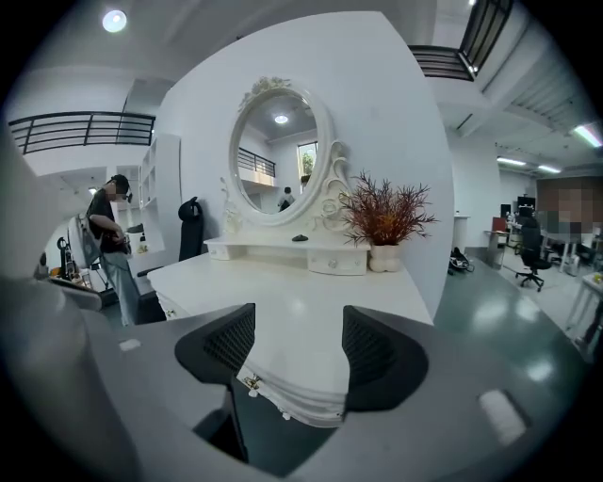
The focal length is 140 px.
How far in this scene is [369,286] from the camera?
0.32m

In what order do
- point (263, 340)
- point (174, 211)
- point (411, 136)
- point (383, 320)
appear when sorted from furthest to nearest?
1. point (174, 211)
2. point (411, 136)
3. point (263, 340)
4. point (383, 320)

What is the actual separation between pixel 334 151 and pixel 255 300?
0.50 meters

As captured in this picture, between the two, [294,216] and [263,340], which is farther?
[294,216]

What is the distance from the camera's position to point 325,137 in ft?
1.42

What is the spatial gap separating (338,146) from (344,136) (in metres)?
0.07

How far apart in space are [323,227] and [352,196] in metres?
0.15

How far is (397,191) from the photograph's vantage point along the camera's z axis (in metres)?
0.41

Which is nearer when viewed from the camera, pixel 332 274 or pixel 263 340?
pixel 263 340

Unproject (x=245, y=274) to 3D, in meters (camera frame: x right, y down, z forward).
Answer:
(-0.186, 0.123, 0.454)

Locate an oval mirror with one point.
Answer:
(279, 151)

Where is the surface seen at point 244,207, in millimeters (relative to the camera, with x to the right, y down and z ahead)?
(-265, -143, 638)

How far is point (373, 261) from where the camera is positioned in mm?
386

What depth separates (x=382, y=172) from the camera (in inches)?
16.37

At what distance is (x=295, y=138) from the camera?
1.694ft

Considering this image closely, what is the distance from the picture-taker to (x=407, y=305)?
9.04 inches

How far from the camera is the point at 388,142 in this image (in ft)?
1.26

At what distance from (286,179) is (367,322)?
0.59 meters
